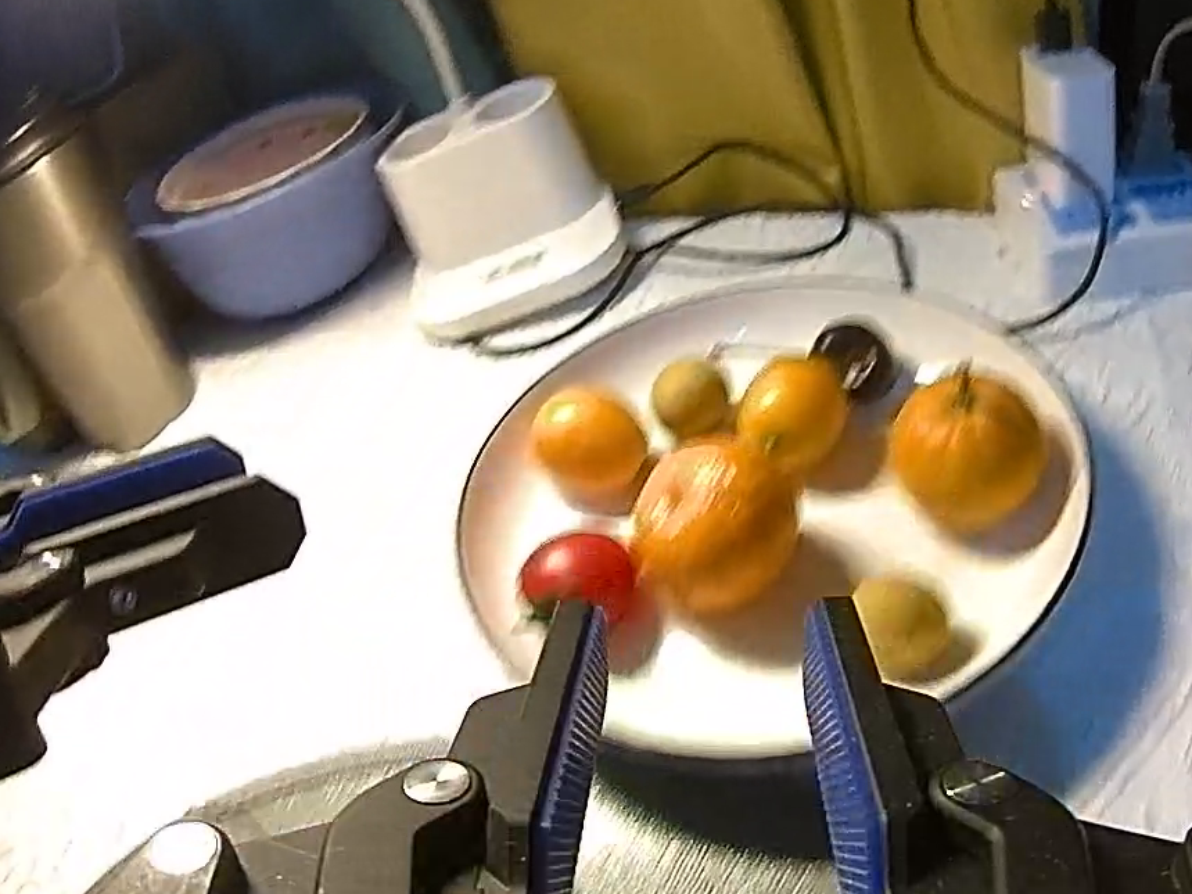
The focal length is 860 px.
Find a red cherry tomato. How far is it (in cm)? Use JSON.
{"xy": [580, 564], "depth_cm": 21.6}
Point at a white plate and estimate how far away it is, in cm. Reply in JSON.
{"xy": [696, 689], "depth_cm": 20.8}
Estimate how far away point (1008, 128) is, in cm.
33.4
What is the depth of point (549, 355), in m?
0.346
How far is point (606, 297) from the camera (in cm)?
36.4
